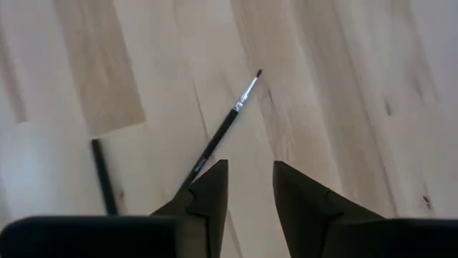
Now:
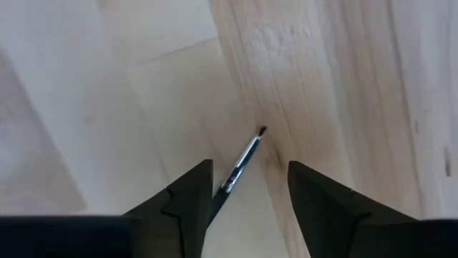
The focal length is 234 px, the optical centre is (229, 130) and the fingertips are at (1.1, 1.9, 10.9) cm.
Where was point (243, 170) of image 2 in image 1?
[247, 99]
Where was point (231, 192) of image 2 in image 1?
[239, 112]
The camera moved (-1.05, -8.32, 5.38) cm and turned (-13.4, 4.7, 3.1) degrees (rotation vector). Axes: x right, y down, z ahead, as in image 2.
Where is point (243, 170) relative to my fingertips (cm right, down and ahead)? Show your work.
Same point in image 1: (247, 99)
Lens distortion: small
Without the rotation = (247, 99) rotated by (13.4, -4.7, -3.1) degrees = (225, 40)
Shift in y = 40 − 170 = -130 px
Pixels from centre = 40 − 130 = -90 px
Depth = (focal length × move down − pixels from centre × move ahead) / shift = (234 × (-8.32) − (-90) × 5.38) / (-130) = (-1946.88 − (-484.2)) / (-130) = -1462.68 / (-130) = 11.3 cm
Right of the camera = (x − centre x) × depth / focal length = (243 − 229) × 11.3 / 234 = 0.7 cm
Down from the camera = (y − centre y) × depth / focal length = (170 − 130) × 11.3 / 234 = 1.9 cm
From the fingertips = (right, down, depth) − fingertips = (0.7, 1.9, 11.3) − (1.1, 1.9, 10.9) = (-0.4, 0.0, 0.4) cm
Between the fingers? yes
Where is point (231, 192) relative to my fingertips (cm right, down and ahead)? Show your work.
Same point in image 1: (239, 112)
Lens distortion: small
Without the rotation = (239, 112) rotated by (13.4, -4.7, -3.1) degrees = (217, 55)
Shift in y = 55 − 192 = -137 px
Pixels from centre = 55 − 130 = -75 px
Depth = (focal length × move down − pixels from centre × move ahead) / shift = (234 × (-8.32) − (-75) × 5.38) / (-137) = (-1946.88 − (-403.5)) / (-137) = -1543.38 / (-137) = 11.3 cm
Right of the camera = (x − centre x) × depth / focal length = (231 − 229) × 11.3 / 234 = 0.1 cm
Down from the camera = (y − centre y) × depth / focal length = (192 − 130) × 11.3 / 234 = 3.0 cm
From the fingertips = (right, down, depth) − fingertips = (0.1, 3.0, 11.3) − (1.1, 1.9, 10.9) = (-1.0, 1.1, 0.4) cm
Between the fingers? maybe
